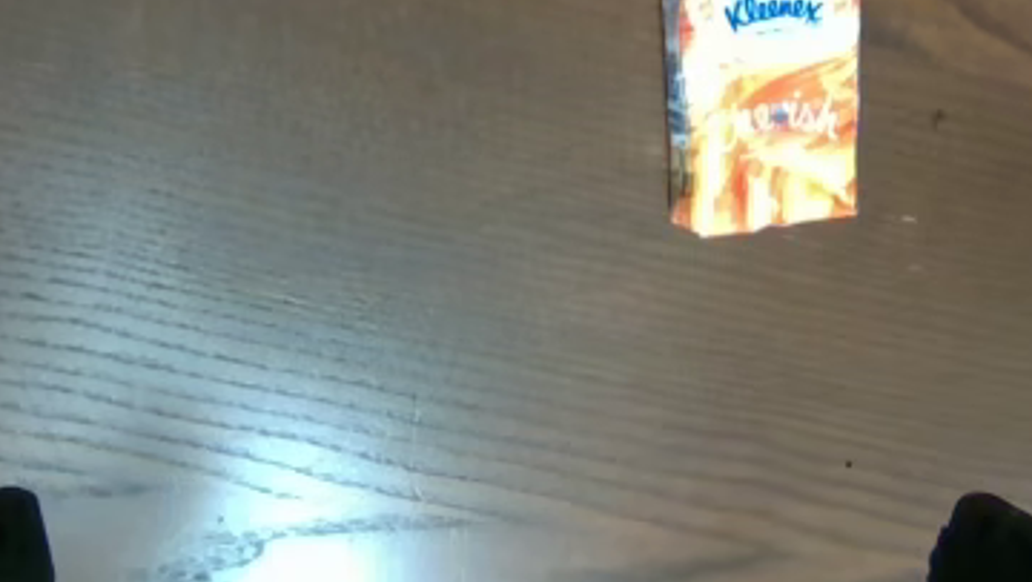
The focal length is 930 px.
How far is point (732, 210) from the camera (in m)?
0.27
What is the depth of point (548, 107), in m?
0.28
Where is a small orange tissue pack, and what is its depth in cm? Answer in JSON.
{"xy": [761, 30], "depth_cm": 26.1}
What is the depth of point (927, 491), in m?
0.35
